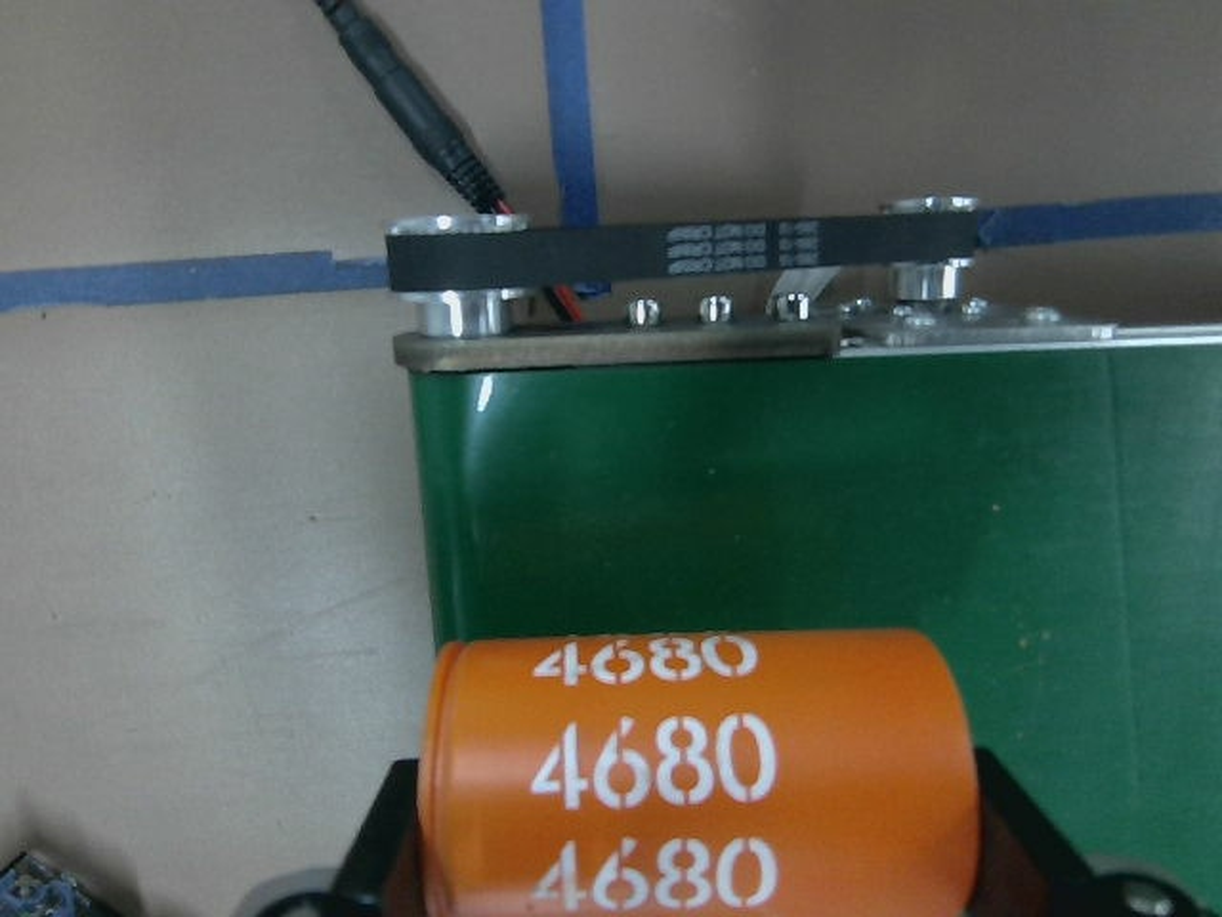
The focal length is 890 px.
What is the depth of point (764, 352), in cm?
16.1
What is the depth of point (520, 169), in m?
0.22
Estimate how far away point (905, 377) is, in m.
0.17
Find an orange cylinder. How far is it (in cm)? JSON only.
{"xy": [718, 774], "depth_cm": 12.6}
